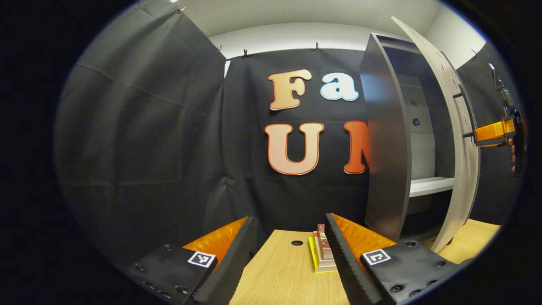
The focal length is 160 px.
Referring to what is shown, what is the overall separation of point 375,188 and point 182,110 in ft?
3.110

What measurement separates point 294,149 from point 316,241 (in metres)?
0.539

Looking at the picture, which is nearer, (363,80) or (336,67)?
(363,80)

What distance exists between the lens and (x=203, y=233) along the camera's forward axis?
25.64 inches

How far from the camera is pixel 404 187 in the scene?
0.299 meters

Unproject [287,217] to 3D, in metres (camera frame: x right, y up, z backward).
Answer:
(0.088, -0.434, -0.851)

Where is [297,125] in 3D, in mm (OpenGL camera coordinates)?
(145, 172, -850)

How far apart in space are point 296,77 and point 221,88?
0.522 m

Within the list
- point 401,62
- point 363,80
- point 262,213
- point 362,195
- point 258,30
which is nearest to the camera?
point 401,62

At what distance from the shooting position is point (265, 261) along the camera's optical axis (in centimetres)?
48.2

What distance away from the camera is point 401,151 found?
33.0 cm

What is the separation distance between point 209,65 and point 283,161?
2.712 ft

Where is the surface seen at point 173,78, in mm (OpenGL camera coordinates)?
(-459, 370, -548)

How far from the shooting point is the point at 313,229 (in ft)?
2.599

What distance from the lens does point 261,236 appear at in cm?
91.8

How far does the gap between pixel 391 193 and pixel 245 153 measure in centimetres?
78.9

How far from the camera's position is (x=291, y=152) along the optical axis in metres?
0.847

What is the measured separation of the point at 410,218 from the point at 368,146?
482mm

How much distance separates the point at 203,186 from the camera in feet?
2.457

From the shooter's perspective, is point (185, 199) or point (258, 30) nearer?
point (185, 199)

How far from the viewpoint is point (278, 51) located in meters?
0.971

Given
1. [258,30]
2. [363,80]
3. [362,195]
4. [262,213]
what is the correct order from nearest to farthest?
[363,80] → [362,195] → [262,213] → [258,30]

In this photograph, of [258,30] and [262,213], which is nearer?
[262,213]
